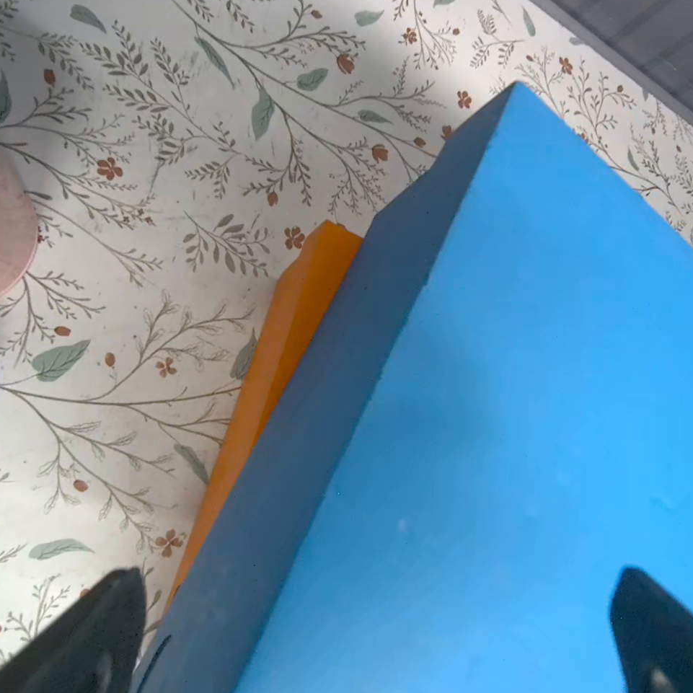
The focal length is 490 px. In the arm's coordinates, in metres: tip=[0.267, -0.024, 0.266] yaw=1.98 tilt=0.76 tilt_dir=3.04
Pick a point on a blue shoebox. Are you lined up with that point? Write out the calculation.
Blue shoebox: pixel (580, 449)
Going straight down, the gripper lands at: (325, 557)
Error right in the picture ≈ 0.085 m
Error up in the picture ≈ 0.021 m
Picture right, in the arm's axes = (cos(yaw), sin(yaw)) = (cos(1.98), sin(1.98)) = (-0.398, 0.917)
Picture up, in the arm's axes = (-sin(yaw), cos(yaw)) = (-0.917, -0.398)
Move = error right * picture right + error up * picture up = 0.085 * (-0.398, 0.917) + 0.021 * (-0.917, -0.398) = (-0.053, 0.070) m
Goal = tip + move = (0.267, -0.024) + (-0.053, 0.070) = (0.214, 0.046) m
Length of the move = sqrt((-0.053)^2 + 0.070^2) = 0.088 m
Lined up (within 0.02 m)? 0.088 >= 0.02, so no
